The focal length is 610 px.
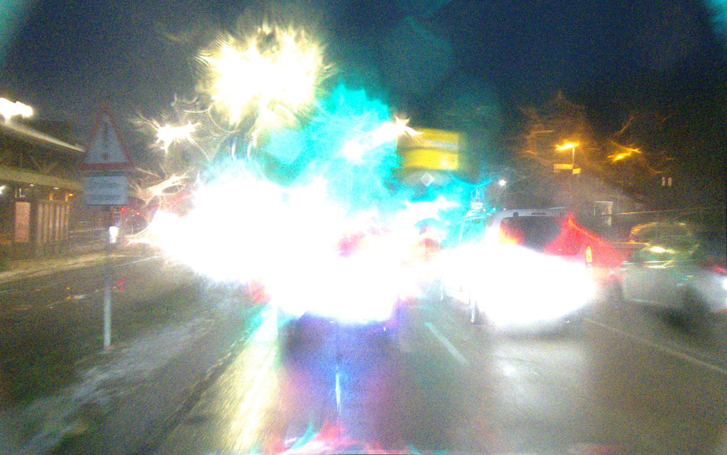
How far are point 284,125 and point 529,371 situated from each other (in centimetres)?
7073

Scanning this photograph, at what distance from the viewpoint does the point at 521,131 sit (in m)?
28.3

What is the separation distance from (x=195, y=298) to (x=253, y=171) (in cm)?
3721

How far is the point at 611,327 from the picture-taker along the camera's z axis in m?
8.88

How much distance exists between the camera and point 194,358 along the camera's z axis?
6529 mm

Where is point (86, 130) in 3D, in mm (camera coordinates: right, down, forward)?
(-2965, -927, 6396)

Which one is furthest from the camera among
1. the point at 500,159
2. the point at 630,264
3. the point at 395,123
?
the point at 395,123

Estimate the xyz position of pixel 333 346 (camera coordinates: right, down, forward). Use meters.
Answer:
(-0.46, 1.49, 7.80)

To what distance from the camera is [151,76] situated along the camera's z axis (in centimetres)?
638

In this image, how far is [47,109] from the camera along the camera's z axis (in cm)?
616

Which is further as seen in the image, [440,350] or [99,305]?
[99,305]

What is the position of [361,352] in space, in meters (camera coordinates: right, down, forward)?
(-0.11, 1.55, 7.72)

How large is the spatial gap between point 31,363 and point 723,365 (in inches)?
298

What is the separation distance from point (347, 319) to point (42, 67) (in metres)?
4.36

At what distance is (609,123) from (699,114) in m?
9.71

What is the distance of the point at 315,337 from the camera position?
7808 mm

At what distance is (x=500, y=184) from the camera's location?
28.7m

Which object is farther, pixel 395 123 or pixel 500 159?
pixel 395 123

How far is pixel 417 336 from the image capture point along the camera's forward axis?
8320mm

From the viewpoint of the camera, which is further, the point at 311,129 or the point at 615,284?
the point at 311,129

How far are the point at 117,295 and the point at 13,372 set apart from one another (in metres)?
7.68

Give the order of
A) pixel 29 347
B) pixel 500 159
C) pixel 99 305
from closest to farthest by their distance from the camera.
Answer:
pixel 29 347, pixel 99 305, pixel 500 159

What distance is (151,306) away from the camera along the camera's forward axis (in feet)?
33.5
